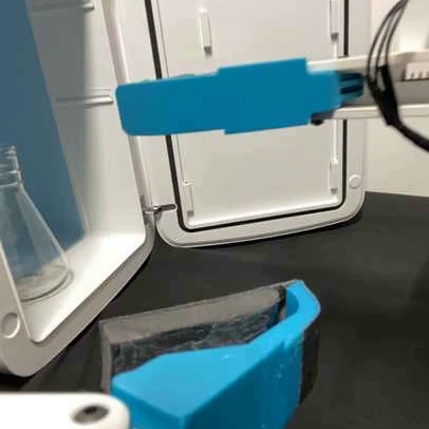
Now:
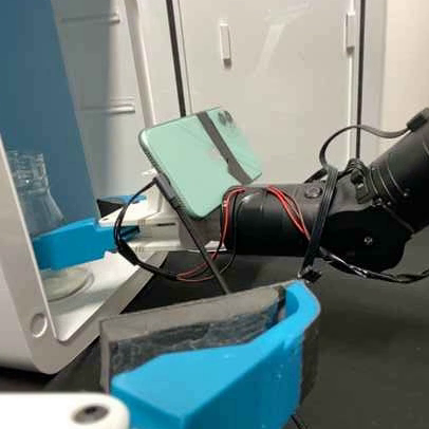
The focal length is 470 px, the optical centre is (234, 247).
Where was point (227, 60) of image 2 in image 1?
[208, 48]
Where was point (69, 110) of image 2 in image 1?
[44, 102]
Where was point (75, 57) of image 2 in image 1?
[49, 47]
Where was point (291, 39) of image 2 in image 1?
[273, 26]
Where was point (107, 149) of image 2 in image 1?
[85, 143]
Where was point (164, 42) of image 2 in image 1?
[141, 30]
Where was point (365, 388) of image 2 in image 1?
[353, 383]
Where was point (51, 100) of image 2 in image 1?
[24, 92]
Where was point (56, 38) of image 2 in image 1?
[29, 27]
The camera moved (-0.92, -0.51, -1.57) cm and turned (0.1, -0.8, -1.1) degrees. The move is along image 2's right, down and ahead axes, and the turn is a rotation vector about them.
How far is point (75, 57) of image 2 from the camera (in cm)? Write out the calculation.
Same point in image 1: (49, 47)
Lens distortion: small
With the camera's turn undone = (49, 47) rotated by (-0.1, 0.8, 1.1) degrees = (61, 46)
Shift in x = 61 - 75 = -14 px
Pixels from centre = 61 - 234 = -173 px
Depth = (focal length * move right - pixels from centre * move ahead) / shift = (470 * (-0.92) - (-173) * (-1.57)) / (-14) = (-432.4 - 271.61) / (-14) = -704.01 / (-14) = 50.3 cm
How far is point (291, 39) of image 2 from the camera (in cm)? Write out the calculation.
Same point in image 1: (273, 26)
Lens distortion: small
With the camera's turn undone = (273, 26) rotated by (-0.1, 0.8, 1.1) degrees = (284, 28)
Shift in y = 28 - 39 = -11 px
Pixels from centre = 28 - 247 = -219 px
Depth = (focal length * move down - pixels from centre * move ahead) / shift = (470 * (-0.51) - (-219) * (-1.57)) / (-11) = (-239.7 - 343.83) / (-11) = -583.53 / (-11) = 53.0 cm
